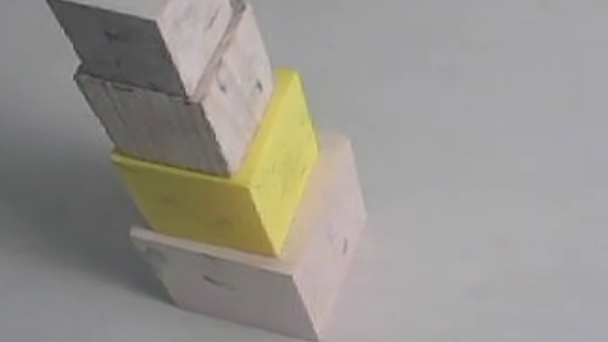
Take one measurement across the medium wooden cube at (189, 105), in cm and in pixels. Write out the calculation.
True span ≈ 6.7 cm
Edge pixels: (112, 140), (271, 69)
Span in pixels = √((271 - 112)² + (140 - 69)²) = 174 px
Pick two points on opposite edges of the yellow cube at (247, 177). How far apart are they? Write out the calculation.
True span ≈ 8.2 cm
Edge pixels: (152, 227), (318, 142)
Span in pixels = √((318 - 152)² + (227 - 142)²) = 186 px
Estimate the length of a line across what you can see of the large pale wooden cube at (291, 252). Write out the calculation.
True span ≈ 10.5 cm
Edge pixels: (181, 306), (365, 216)
Span in pixels = √((365 - 181)² + (306 - 216)²) = 205 px
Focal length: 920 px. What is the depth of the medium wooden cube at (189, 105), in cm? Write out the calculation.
Depth = focal length · true span / span in pixels = 920 · 6.7 / 174 = 35.4 cm
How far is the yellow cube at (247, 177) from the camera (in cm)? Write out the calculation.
Depth = focal length · true span / span in pixels = 920 · 8.2 / 186 = 40.6 cm
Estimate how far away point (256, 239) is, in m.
0.397
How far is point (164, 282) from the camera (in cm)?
46.3
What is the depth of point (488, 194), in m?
0.513
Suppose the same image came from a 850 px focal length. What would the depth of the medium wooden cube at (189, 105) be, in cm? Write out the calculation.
Depth = focal length · true span / span in pixels = 850 · 6.7 / 174 = 32.7 cm
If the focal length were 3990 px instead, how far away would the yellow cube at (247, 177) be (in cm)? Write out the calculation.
Depth = focal length · true span / span in pixels = 3990 · 8.2 / 186 = 175.9 cm
